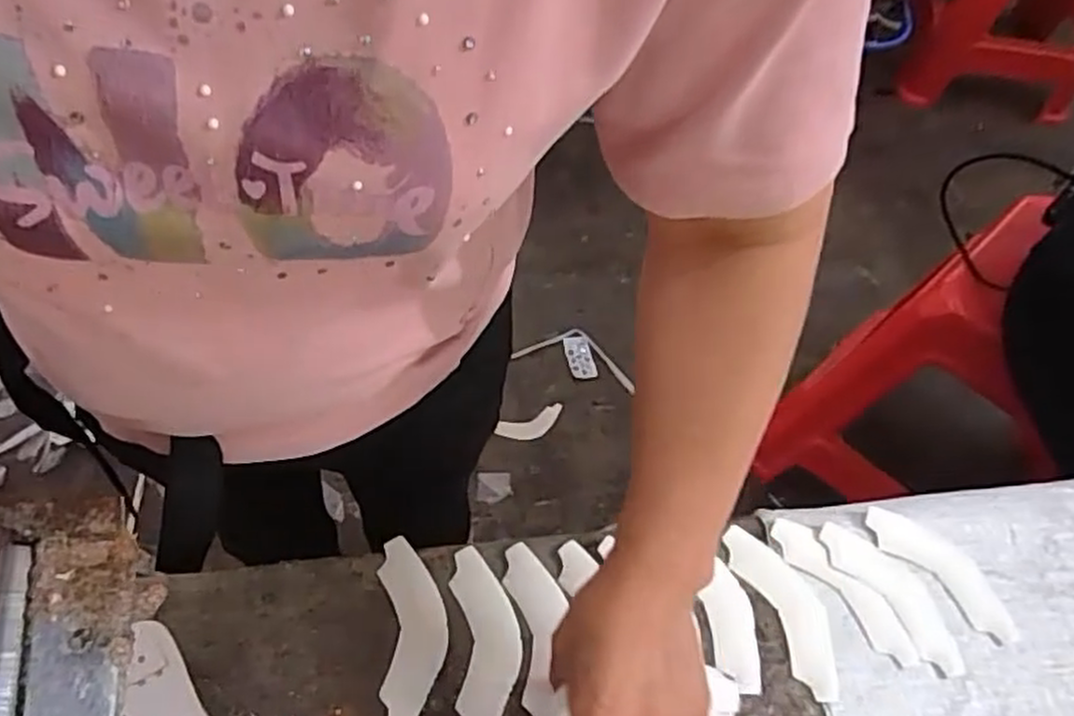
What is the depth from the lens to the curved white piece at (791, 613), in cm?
49.7
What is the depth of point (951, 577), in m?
0.506
